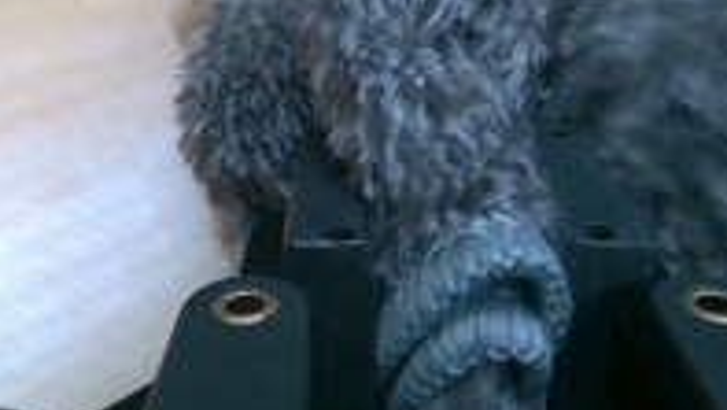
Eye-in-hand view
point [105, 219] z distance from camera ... 7 inches
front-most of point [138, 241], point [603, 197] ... point [603, 197]
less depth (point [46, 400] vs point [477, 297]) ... point [477, 297]
